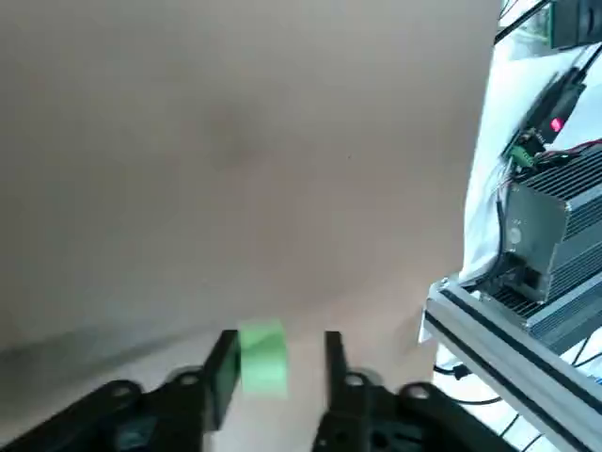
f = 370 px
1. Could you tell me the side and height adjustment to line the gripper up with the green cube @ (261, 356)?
Left by 0.9 cm, down by 0.3 cm.
